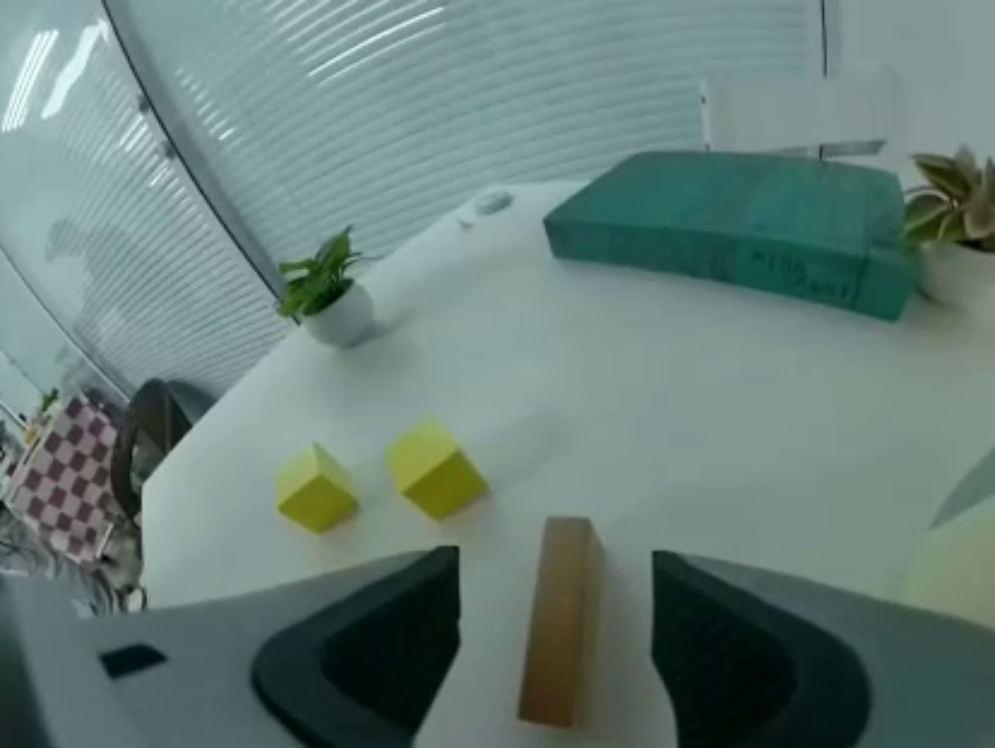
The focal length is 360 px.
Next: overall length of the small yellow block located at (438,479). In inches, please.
It's about 1.6 in long.
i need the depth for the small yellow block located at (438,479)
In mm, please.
Looks like 144 mm.
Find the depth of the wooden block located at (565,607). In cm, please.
It's 9.4 cm away.
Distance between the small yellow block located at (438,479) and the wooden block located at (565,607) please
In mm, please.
Roughly 75 mm in a straight line.
